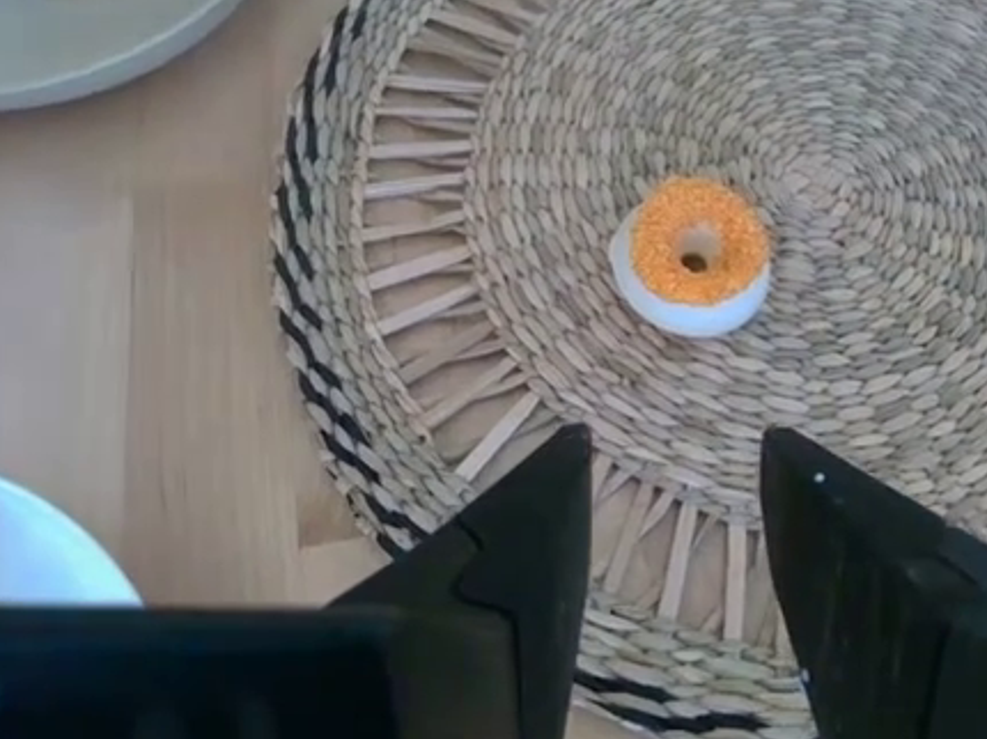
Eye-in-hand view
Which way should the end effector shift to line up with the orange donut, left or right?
Right!

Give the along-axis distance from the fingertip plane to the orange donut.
Estimated 13 cm.

